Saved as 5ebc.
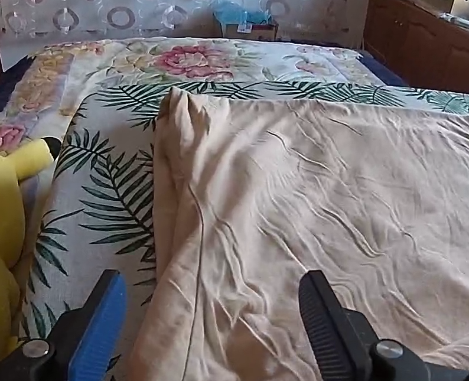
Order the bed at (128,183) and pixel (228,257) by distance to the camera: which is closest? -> That would be pixel (228,257).
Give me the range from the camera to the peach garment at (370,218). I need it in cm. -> It's roughly 25.5 cm from the lens.
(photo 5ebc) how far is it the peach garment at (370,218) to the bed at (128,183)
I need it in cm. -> Close to 18.4 cm.
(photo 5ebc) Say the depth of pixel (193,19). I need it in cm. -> Its depth is about 187.6 cm.
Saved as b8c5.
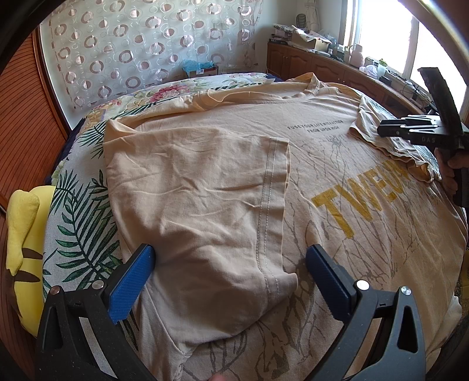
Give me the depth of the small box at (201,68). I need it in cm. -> I'd say 139.4 cm.
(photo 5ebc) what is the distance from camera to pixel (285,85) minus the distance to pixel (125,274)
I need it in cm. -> That's about 22.5 cm.
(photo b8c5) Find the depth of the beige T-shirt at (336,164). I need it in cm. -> The camera is 15.5 cm from the beige T-shirt at (336,164).
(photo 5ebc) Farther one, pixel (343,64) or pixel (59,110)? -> Looks like pixel (343,64).
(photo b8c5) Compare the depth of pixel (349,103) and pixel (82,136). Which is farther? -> That's pixel (349,103).
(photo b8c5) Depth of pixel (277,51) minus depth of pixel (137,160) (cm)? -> Pixel (277,51) is 128.5 cm farther back.
